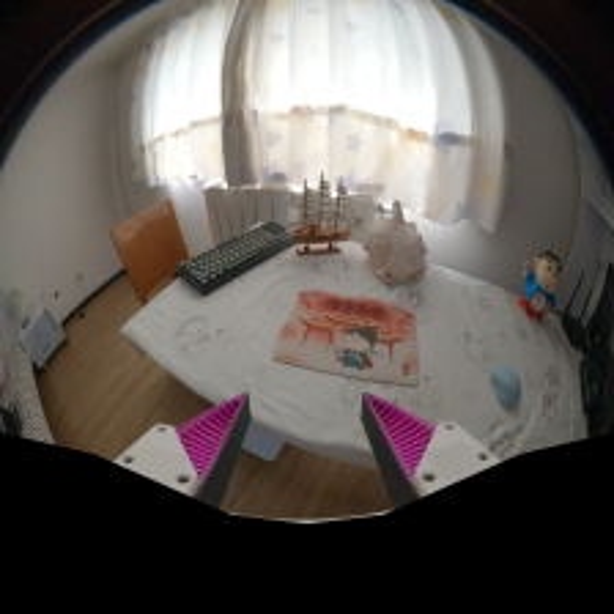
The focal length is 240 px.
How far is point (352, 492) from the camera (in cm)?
78.0
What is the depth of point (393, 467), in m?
0.081
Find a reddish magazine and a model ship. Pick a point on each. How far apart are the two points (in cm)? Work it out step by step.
Reddish magazine: pixel (349, 335), depth ≈ 44.7 cm
Model ship: pixel (322, 215), depth ≈ 59.9 cm
Offset across the image ≈ 29.7 cm
Depth offset = 59.9 - 44.7 = 15.2 cm
Straight-line distance = √(offset across the image² + depth offset²) = √(29.7² + 15.2²) = 33.4 cm
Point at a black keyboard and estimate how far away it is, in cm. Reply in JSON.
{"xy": [234, 256], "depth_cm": 58.7}
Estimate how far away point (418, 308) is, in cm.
51.3
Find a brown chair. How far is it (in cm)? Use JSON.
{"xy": [149, 248], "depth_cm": 86.1}
